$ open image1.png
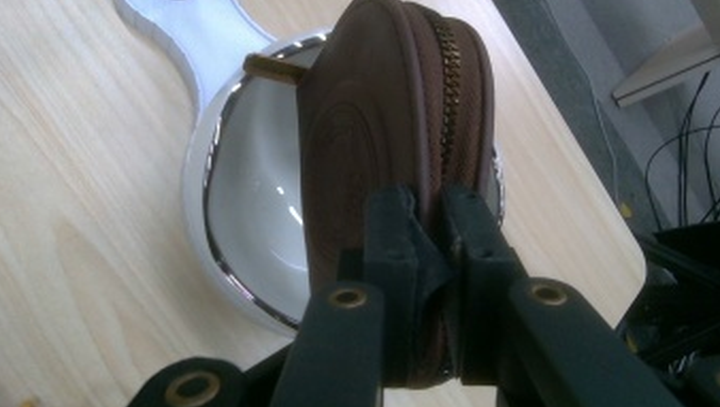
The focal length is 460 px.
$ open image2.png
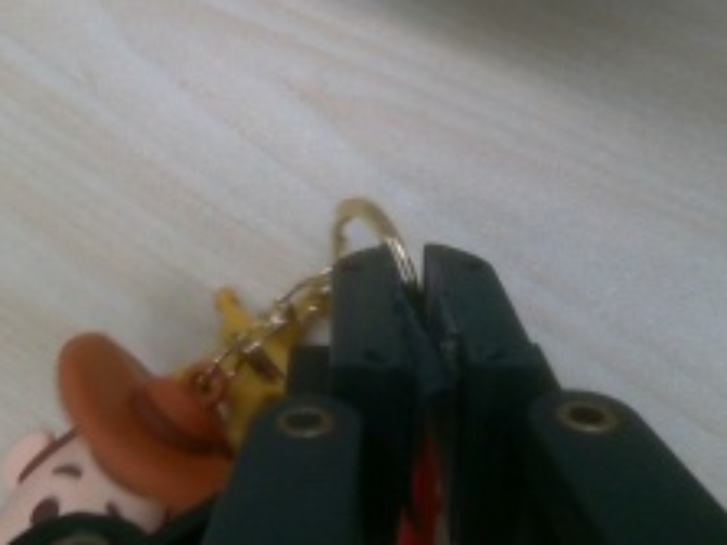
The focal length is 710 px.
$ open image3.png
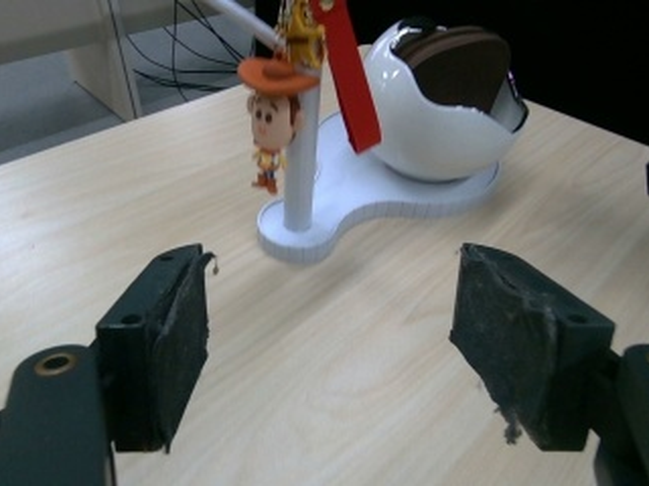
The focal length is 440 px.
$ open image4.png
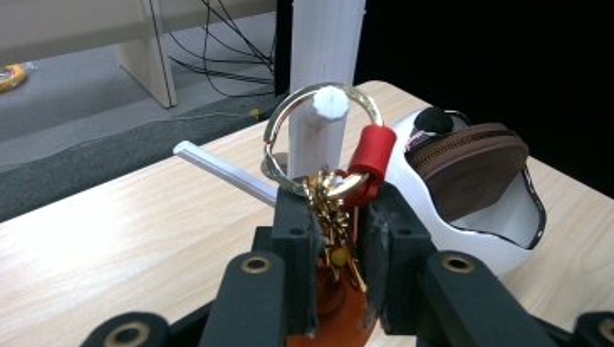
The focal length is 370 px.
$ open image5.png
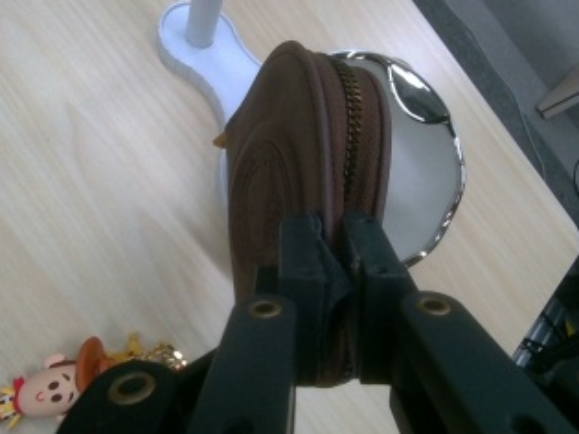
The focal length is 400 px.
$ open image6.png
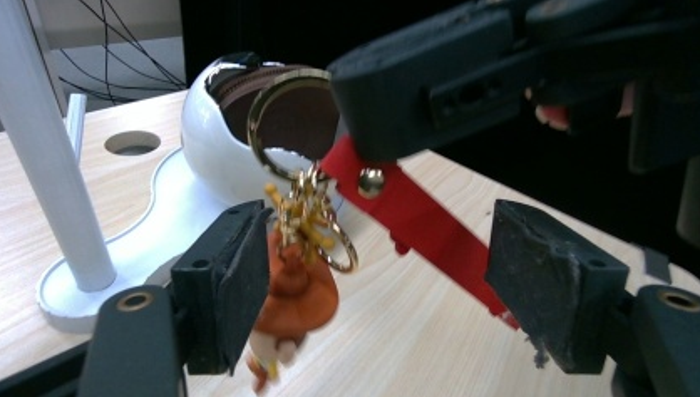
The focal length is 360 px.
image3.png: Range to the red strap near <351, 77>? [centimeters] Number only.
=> 23.8
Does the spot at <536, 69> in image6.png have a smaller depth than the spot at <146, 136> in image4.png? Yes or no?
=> yes
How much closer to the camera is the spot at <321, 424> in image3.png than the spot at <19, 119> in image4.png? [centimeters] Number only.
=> 132.6
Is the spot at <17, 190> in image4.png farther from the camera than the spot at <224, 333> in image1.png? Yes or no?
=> yes
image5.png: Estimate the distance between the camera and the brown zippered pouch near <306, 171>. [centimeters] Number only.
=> 11.4
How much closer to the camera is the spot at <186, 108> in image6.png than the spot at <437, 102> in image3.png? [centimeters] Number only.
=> 10.1
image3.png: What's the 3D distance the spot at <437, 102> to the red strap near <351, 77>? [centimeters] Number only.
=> 12.7
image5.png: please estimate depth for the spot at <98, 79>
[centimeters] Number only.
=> 27.2
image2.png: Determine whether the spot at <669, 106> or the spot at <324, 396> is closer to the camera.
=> spot at <324, 396>
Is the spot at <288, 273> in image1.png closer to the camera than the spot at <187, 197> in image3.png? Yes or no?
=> yes
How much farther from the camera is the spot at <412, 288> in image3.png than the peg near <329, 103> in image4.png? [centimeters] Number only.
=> 20.7
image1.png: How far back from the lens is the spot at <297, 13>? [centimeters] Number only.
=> 29.6
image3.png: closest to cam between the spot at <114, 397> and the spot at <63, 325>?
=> spot at <114, 397>
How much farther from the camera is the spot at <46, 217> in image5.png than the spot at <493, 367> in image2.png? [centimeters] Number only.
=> 16.5
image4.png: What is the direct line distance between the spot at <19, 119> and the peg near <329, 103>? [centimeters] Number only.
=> 192.9
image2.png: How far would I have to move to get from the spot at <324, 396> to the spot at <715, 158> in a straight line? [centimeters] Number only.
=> 9.2
